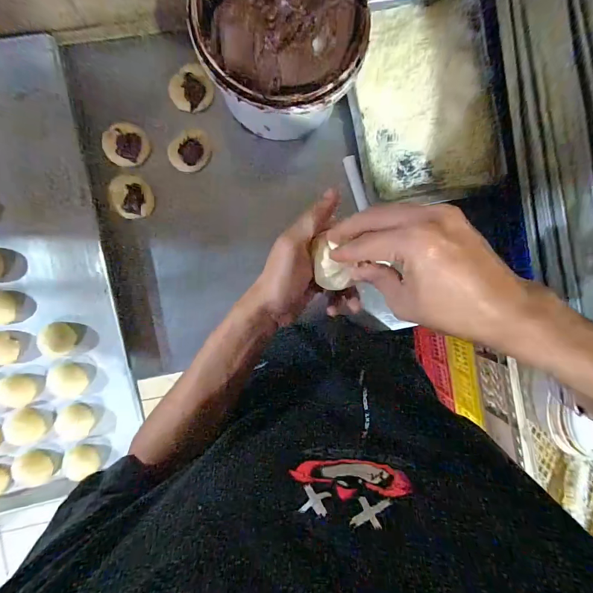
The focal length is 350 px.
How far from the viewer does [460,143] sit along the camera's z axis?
59.4 centimetres

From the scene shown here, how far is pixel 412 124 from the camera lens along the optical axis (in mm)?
604

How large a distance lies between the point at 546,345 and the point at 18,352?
72.3 cm

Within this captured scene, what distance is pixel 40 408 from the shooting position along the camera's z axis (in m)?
0.605

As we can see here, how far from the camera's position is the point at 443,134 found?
0.600 m

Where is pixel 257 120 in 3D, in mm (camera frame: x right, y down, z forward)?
(-64, -291, 578)

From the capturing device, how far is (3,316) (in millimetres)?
594

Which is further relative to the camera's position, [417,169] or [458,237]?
[417,169]

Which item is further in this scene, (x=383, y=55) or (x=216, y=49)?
(x=383, y=55)

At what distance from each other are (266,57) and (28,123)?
0.419 meters

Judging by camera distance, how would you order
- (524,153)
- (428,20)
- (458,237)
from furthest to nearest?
1. (428,20)
2. (524,153)
3. (458,237)

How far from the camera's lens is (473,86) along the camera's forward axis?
1.825ft

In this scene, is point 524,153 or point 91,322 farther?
point 91,322

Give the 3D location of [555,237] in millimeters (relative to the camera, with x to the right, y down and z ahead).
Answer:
(361, -83, 479)

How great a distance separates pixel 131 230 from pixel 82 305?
15.2 cm

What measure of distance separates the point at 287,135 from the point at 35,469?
0.685 meters

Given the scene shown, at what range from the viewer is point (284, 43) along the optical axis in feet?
1.404

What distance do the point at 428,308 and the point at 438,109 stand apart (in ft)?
1.678

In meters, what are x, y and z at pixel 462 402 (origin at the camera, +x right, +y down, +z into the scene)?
(0.435, 0.276, 0.919)

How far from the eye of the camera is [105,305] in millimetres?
603

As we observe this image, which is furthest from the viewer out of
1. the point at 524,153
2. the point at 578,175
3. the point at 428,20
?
the point at 428,20

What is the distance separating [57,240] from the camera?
59.6cm
